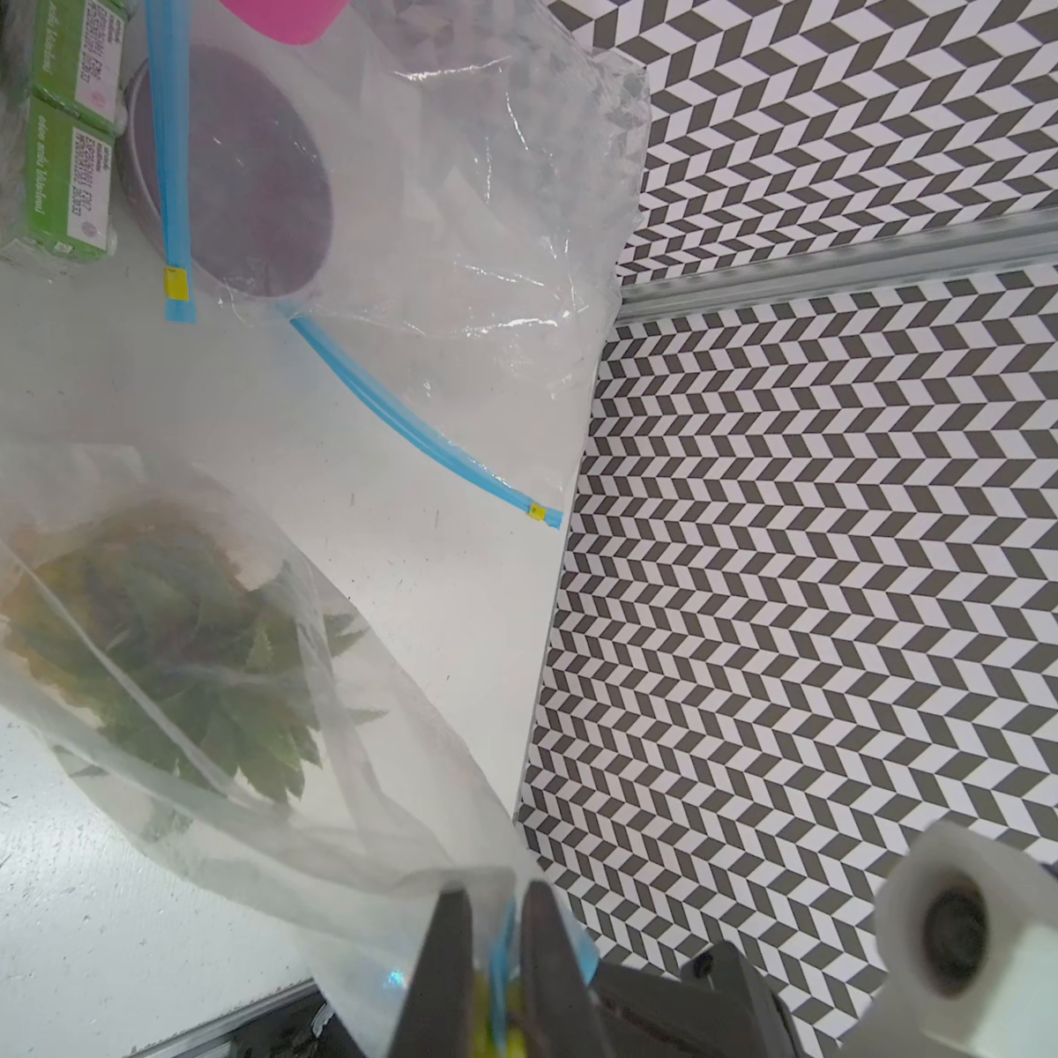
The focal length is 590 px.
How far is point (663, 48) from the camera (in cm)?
45.2
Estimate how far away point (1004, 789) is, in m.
0.501
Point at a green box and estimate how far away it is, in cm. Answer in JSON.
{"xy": [61, 49], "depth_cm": 24.9}
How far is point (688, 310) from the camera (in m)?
0.728
